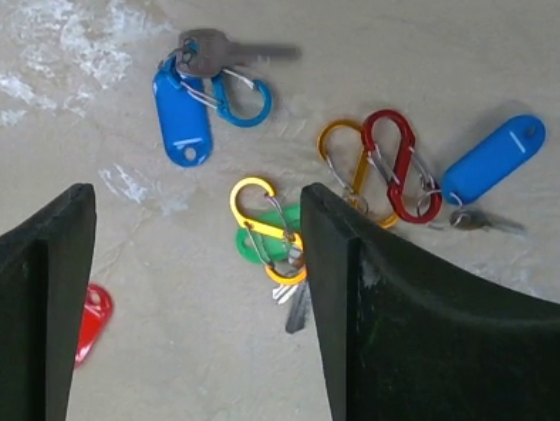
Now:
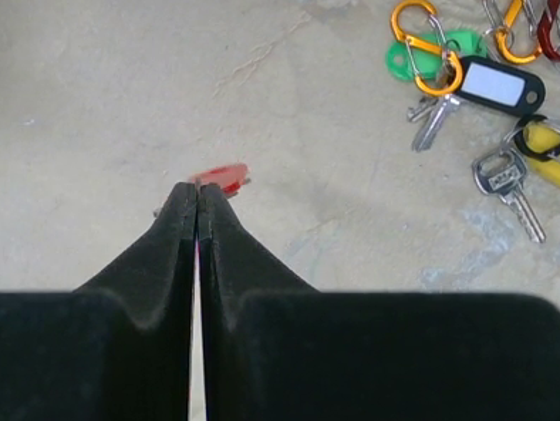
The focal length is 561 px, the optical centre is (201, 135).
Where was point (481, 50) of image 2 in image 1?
hidden
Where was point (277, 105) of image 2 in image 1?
[139, 306]
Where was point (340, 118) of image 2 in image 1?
[204, 310]
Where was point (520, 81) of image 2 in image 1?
hidden
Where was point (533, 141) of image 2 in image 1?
hidden
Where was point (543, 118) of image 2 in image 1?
hidden
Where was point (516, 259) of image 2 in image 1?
out of view
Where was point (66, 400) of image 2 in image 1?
on the gripper
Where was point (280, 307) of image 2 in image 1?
on the gripper
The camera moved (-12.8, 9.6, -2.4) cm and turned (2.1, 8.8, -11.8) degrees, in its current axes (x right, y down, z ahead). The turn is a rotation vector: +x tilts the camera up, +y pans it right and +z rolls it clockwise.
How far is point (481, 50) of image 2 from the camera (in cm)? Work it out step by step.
Match in image 1: hidden, so can't triangulate
Estimated depth: about 27.5 cm
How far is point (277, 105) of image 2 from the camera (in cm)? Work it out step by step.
Match in image 1: (139, 306)
Lens distortion: small
Corrected for the turn = (139, 306) rotated by (-2.1, -8.8, 11.8) degrees = (11, 309)
Parallax in x = 11 - 277 = -266 px
Pixels from centre = 11 - 201 = -190 px
Depth = (focal length * move right - pixels from centre * move ahead) / parallax = (561 * (-12.8) - (-190) * (-2.4)) / (-266) = (-7180.8 - 456) / (-266) = -7636.8 / (-266) = 28.7 cm
